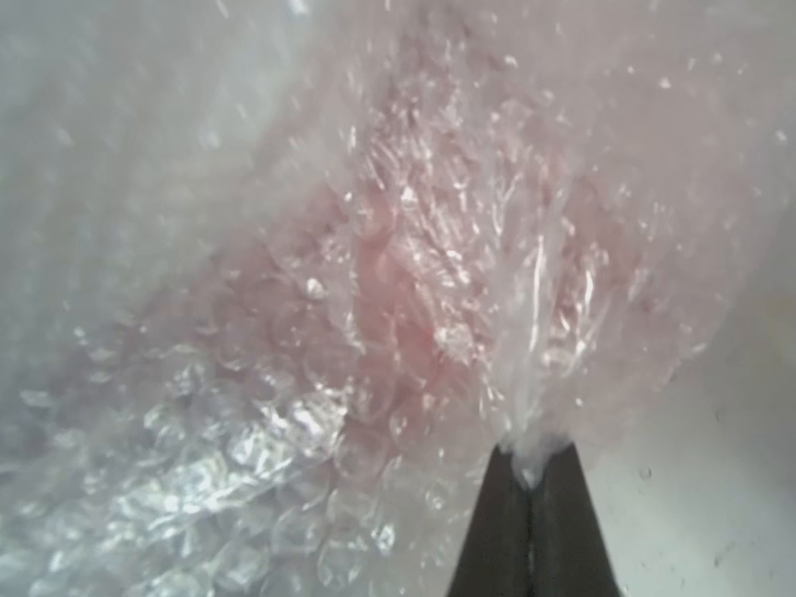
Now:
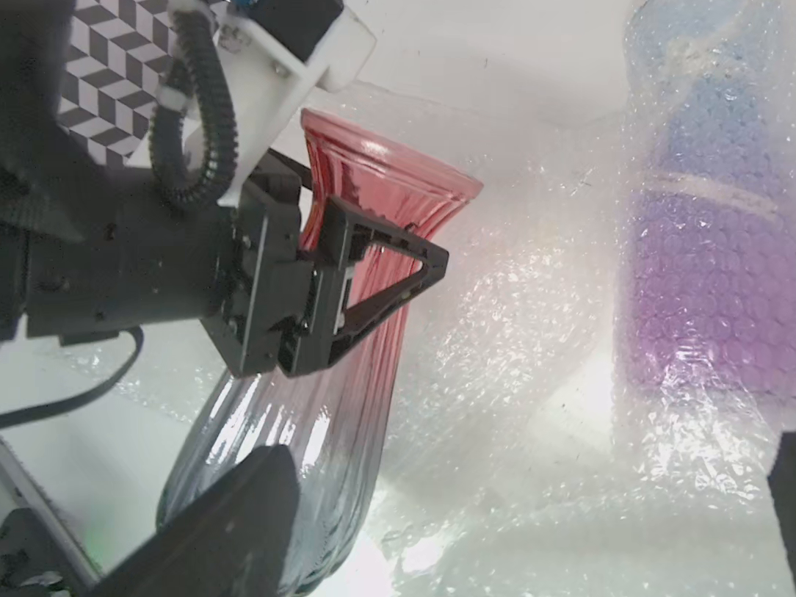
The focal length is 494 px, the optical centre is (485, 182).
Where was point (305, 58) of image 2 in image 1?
moved
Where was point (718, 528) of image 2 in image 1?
out of view
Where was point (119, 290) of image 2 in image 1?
moved
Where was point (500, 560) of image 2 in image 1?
out of view
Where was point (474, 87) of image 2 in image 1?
out of view
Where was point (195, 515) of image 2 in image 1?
on the gripper
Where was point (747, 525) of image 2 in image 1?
out of view
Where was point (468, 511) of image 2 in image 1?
out of view
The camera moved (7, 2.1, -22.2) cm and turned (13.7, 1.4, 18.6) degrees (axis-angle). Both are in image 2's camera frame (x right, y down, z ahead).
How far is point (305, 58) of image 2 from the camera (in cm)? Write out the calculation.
Match in image 1: it moved, so can't triangulate
Estimated depth ≈ 20.0 cm
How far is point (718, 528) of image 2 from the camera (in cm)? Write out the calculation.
Match in image 1: out of view, so can't triangulate
Estimated depth ≈ 26.6 cm
